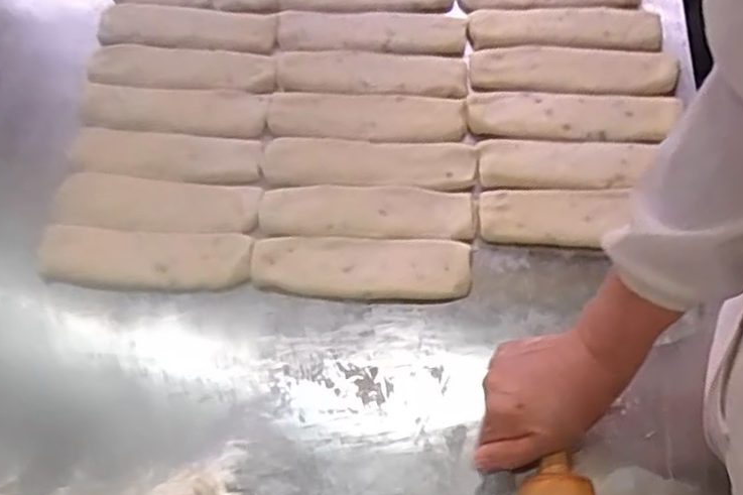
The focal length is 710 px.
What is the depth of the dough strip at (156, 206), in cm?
65.2
